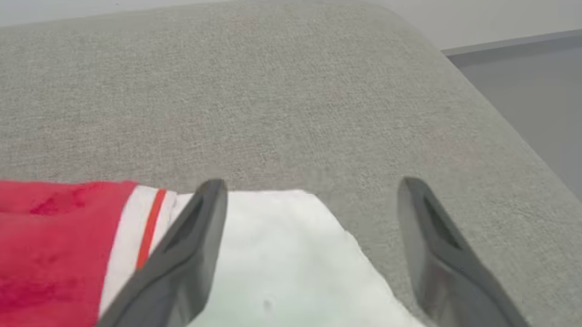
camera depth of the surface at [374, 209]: 0.227 m
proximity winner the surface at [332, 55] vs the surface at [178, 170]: the surface at [178, 170]
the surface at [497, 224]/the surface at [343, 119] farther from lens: the surface at [343, 119]
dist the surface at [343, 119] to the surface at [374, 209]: 0.068 m
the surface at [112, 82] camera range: 0.276 m
